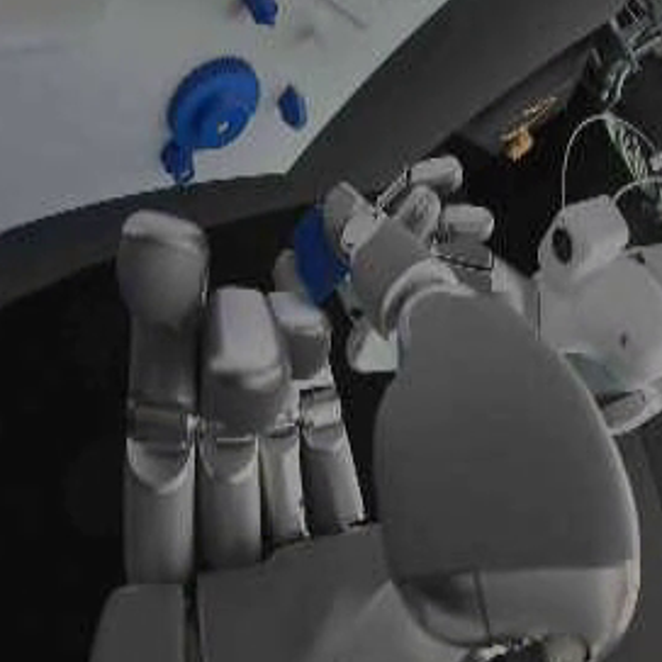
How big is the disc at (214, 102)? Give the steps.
True size ≈ 4.3 cm
Opposite edges: (214, 62), (214, 147)
Apparent size = 147 − 62 = 85 px
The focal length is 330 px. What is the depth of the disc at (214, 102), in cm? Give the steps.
Depth = focal length × true size ÷ apparent size = 330 × 4.3 ÷ 85 = 16.7 cm
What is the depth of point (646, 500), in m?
1.256
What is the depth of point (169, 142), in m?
0.178
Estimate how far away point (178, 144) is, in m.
0.174
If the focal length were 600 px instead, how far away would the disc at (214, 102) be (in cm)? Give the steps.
Depth = focal length × true size ÷ apparent size = 600 × 4.3 ÷ 85 = 30.4 cm
